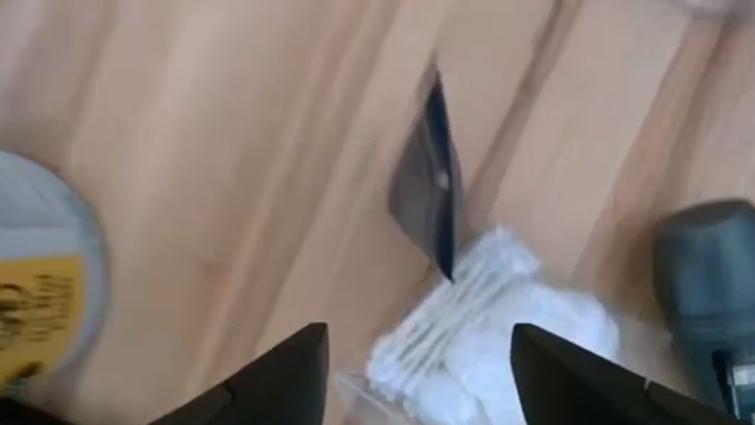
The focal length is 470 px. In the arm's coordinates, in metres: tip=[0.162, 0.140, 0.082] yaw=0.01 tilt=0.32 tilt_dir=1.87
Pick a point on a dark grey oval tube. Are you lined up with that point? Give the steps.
Dark grey oval tube: pixel (733, 313)
Going straight down, the gripper lands at: (425, 306)
Error right in the image ≈ 0.107 m
Error up in the image ≈ 0.000 m
Image right, in the arm's axes = (cos(yaw), sin(yaw)) = (cos(0.01), sin(0.01)) = (1.000, 0.010)
Image up, in the arm's axes = (-sin(yaw), cos(yaw)) = (-0.010, 1.000)
Move = error right * image right + error up * image up = 0.107 * (1.000, 0.010) + 0.000 * (-0.010, 1.000) = (0.107, 0.001) m
Goal = tip + move = (0.162, 0.140) + (0.107, 0.001) = (0.269, 0.141) m
Distance to move = sqrt(0.107^2 + 0.001^2) = 0.107 m
Lined up (within 0.02 m)? 0.107 >= 0.02, so no
